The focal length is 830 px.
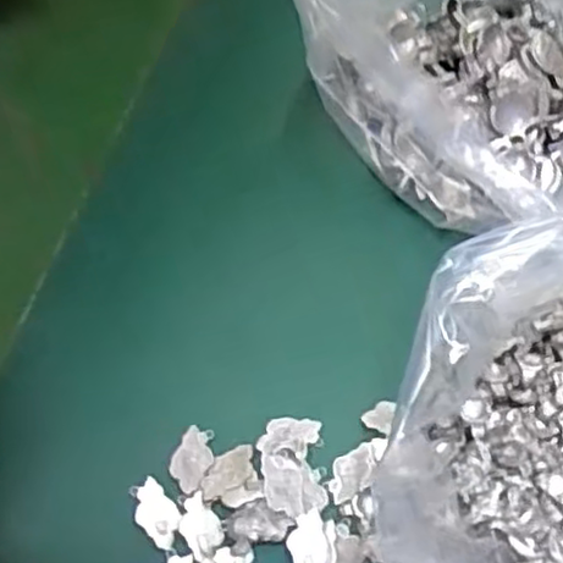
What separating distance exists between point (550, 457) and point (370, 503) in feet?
0.332

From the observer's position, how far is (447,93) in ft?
1.795

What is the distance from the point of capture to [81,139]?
1.349 meters

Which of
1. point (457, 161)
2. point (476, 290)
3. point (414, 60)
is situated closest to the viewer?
point (476, 290)

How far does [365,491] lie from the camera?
467 mm

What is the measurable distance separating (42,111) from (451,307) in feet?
3.663

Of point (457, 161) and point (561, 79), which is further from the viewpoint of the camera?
point (561, 79)

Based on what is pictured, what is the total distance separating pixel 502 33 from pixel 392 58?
76 millimetres

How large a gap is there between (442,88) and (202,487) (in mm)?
300

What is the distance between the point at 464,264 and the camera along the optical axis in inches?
14.53

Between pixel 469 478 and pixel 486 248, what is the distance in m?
0.132

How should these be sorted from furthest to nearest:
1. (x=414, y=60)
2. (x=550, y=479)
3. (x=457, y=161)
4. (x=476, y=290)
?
1. (x=414, y=60)
2. (x=457, y=161)
3. (x=550, y=479)
4. (x=476, y=290)

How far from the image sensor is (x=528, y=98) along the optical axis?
537 millimetres

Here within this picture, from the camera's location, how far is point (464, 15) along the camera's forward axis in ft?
1.934

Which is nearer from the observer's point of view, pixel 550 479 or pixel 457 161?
pixel 550 479

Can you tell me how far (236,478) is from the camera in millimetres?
457

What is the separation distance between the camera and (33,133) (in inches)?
52.68

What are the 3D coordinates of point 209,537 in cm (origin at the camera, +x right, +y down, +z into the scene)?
(-4.0, 14.1, 44.6)

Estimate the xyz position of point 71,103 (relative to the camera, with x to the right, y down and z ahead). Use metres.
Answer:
(-0.341, -0.288, 1.344)

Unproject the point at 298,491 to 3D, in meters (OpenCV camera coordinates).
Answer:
(0.009, 0.117, 0.455)

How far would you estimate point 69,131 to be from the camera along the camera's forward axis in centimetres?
134.7

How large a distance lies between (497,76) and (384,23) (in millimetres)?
83
